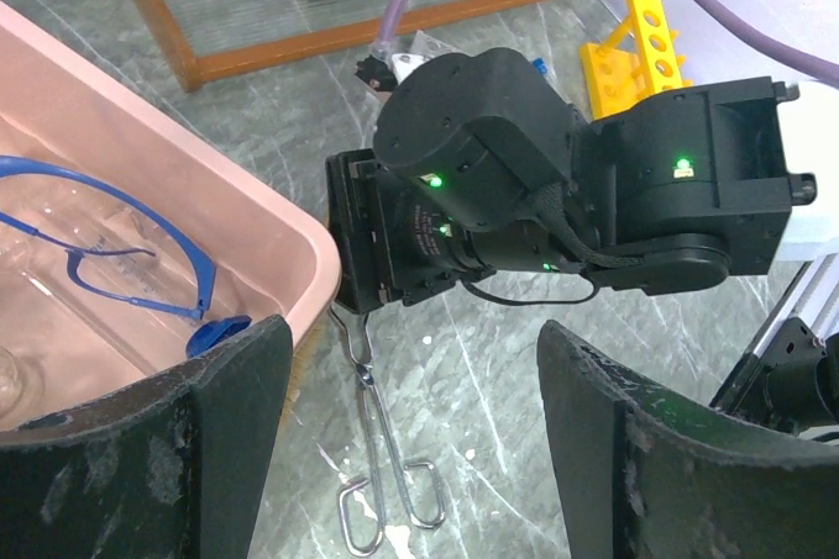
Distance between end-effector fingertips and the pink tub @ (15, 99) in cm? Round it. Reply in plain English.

About 32 centimetres.

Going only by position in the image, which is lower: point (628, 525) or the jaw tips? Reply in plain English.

Point (628, 525) is lower in the image.

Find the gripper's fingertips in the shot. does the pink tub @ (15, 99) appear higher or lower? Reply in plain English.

In the shot, the pink tub @ (15, 99) appears higher than the gripper's fingertips.

